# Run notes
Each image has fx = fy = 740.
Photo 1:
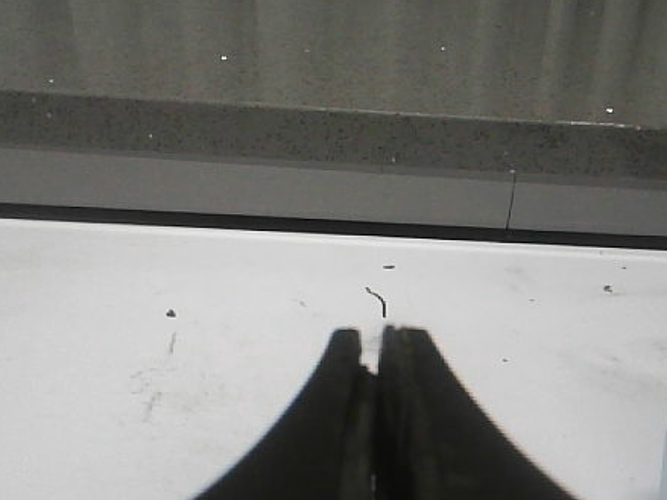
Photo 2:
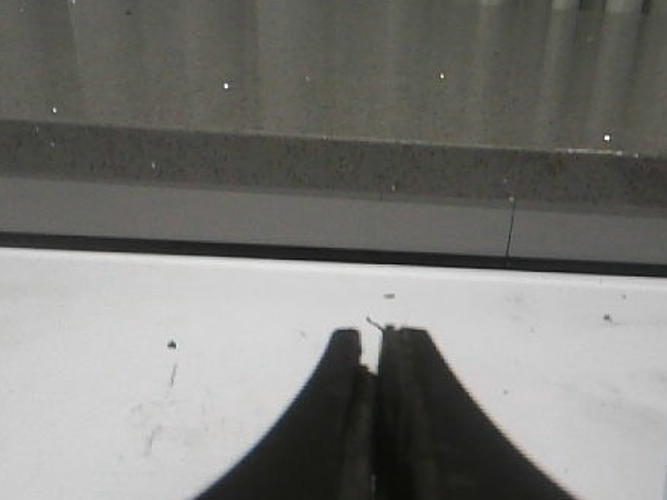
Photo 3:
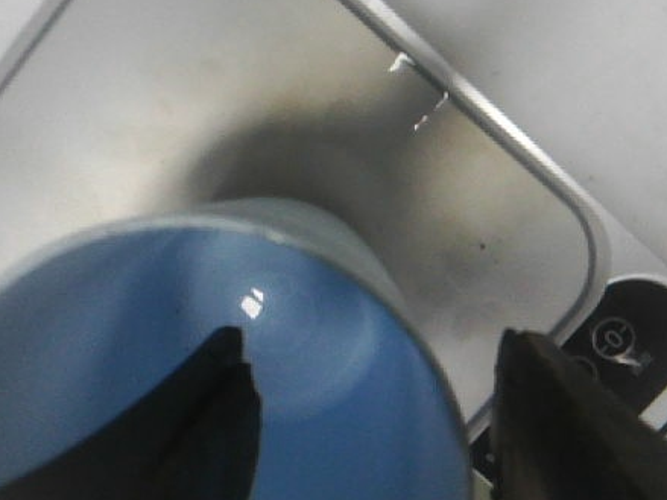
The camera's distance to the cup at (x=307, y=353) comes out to 0.192 m.
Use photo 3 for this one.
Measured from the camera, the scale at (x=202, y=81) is 0.177 m away.
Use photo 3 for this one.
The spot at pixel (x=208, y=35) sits 0.175 m from the camera.
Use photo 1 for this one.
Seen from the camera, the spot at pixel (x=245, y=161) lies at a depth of 0.531 m.
